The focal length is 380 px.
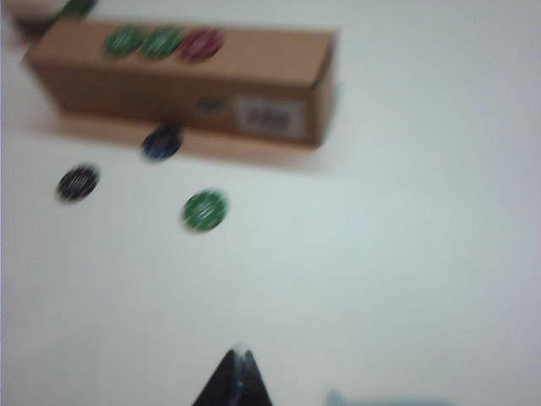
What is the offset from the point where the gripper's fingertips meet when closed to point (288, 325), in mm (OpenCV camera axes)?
(18, 48, 170)

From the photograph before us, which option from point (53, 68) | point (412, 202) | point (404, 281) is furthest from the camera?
point (53, 68)

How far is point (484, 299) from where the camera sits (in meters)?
0.26

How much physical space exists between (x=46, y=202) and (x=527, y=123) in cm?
42.8

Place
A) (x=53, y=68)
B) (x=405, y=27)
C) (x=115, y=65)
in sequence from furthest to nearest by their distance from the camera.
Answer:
(x=405, y=27) > (x=53, y=68) > (x=115, y=65)

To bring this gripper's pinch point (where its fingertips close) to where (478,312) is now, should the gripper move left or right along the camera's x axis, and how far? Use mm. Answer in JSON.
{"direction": "right", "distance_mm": 141}

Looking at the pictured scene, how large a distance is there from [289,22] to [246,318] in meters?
0.33

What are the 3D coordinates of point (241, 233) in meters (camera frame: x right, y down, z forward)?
(-0.027, 0.026, 0.309)

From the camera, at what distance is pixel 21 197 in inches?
14.45

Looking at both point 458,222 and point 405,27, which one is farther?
point 405,27

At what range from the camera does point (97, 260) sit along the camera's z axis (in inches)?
12.48

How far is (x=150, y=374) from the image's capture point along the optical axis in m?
0.26

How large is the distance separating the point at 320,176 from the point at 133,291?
17.6 cm

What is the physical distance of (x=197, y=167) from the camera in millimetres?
351

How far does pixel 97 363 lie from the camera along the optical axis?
273 millimetres

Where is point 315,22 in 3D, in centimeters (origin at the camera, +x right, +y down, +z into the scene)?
(4.5, -20.0, 43.0)

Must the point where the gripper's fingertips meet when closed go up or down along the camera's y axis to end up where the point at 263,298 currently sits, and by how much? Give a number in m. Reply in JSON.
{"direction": "down", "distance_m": 0.033}

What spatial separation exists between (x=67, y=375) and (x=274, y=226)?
0.18 metres

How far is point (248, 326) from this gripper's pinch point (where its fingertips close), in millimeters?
181

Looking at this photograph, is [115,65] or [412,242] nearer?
[412,242]

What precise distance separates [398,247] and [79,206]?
0.28m

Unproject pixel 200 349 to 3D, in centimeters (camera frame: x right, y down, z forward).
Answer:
(-5.2, 10.2, 26.7)

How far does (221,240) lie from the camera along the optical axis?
12.14 inches

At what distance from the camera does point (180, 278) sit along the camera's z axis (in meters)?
0.30

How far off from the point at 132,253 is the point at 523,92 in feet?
1.18

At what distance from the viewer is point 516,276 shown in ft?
0.85

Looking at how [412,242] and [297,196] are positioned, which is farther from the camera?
[297,196]
